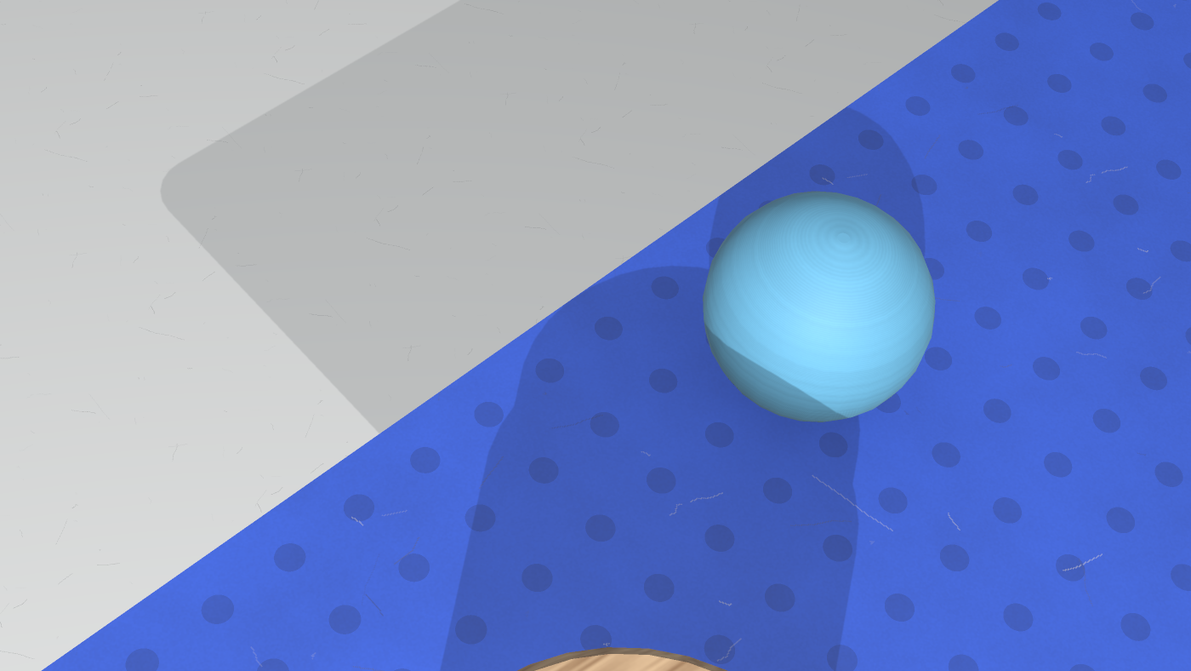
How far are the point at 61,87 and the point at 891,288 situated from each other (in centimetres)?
107.1

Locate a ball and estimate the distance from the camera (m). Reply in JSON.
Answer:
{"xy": [818, 306], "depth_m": 0.415}

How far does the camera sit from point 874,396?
1.411 feet

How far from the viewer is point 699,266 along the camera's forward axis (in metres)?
0.48

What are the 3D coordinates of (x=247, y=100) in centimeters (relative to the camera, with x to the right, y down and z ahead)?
(-26.6, -18.0, 137.7)

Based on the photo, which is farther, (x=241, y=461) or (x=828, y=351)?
(x=241, y=461)

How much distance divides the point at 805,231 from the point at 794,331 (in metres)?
0.02

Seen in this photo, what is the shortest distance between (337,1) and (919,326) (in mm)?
1088

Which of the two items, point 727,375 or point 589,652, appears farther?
point 727,375

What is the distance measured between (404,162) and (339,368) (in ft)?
0.62

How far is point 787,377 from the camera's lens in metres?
0.42

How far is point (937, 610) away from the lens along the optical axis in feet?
1.42

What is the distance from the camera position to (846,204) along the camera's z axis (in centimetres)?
43.0

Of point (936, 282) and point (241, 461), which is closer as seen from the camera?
point (936, 282)

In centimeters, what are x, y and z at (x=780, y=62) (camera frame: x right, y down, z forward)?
(15.0, -22.1, 145.8)

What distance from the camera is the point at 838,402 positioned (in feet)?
1.40

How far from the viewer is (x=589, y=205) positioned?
1.36m

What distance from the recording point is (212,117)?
136.3 cm
